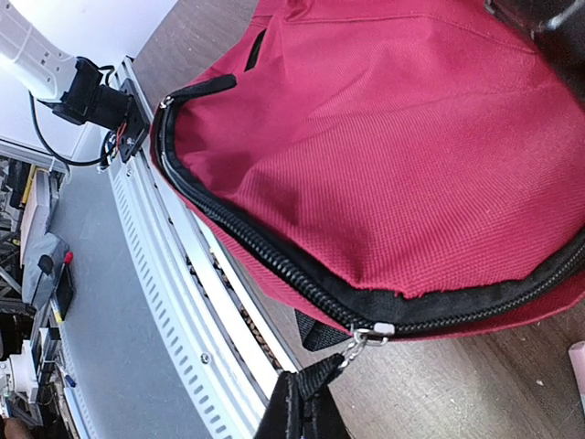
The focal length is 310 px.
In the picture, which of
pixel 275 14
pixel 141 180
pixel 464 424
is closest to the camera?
pixel 464 424

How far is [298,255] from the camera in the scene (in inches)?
4.96

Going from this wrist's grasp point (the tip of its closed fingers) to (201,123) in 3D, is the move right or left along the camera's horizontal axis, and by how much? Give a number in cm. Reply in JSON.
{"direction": "left", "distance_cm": 6.9}

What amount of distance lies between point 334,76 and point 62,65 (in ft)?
1.129

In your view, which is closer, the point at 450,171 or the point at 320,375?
the point at 320,375

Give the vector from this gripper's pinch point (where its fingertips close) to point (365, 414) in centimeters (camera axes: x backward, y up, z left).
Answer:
(-8.2, -7.6, -4.3)

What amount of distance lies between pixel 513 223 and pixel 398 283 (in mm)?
58

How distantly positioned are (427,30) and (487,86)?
0.171ft

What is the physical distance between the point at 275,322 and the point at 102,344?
32.4cm

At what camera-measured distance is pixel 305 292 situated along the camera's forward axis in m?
0.117

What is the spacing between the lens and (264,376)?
0.220 meters

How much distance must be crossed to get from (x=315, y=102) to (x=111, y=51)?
1.888 feet

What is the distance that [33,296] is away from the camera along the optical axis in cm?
46.1

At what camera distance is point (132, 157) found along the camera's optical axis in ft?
1.274

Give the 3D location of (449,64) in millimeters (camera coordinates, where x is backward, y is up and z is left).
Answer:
(-153, 90, -90)

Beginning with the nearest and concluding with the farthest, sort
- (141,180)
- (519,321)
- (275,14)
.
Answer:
1. (519,321)
2. (275,14)
3. (141,180)

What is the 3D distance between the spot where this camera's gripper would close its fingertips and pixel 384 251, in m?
0.064

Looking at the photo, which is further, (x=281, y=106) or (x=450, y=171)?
(x=281, y=106)

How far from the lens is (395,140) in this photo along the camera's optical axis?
6.01 inches

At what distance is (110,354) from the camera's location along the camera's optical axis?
1.155 ft

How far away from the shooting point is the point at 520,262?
0.109m

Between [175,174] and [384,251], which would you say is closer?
[384,251]

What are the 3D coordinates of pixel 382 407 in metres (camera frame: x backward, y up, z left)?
(-0.169, -0.122, -0.055)

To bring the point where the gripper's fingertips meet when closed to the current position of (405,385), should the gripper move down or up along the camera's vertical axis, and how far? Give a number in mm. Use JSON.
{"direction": "down", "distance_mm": 50}

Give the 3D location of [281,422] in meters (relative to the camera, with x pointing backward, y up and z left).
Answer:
(-0.063, -0.049, 0.004)

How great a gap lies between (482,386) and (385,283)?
104mm

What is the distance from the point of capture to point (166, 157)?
17.2cm
